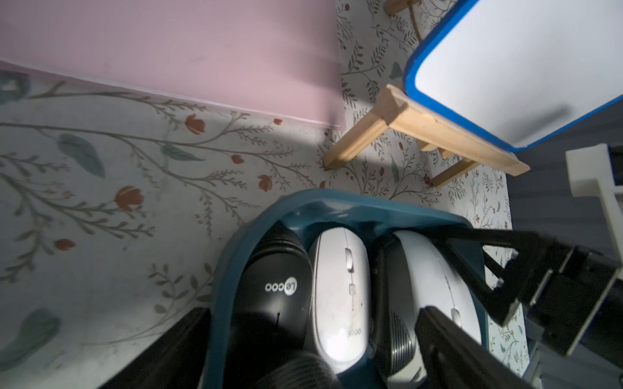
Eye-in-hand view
Estimate the left/right move needed to align the gripper with the large white mouse at <416, 281>.
Answer: Right: 7.3 cm.
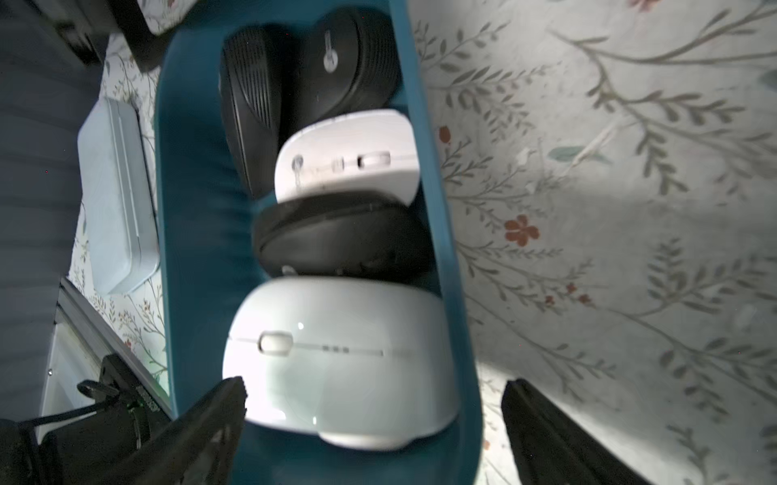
Estimate the left/right move needed to align the gripper with the white mouse at <338, 351>.
Answer: Left: 1.7 cm.
